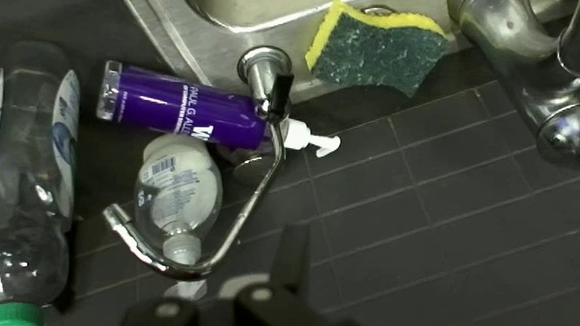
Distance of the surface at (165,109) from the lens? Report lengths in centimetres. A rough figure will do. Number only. 44
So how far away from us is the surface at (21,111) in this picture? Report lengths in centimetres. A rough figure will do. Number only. 42
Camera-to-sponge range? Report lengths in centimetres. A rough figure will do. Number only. 44
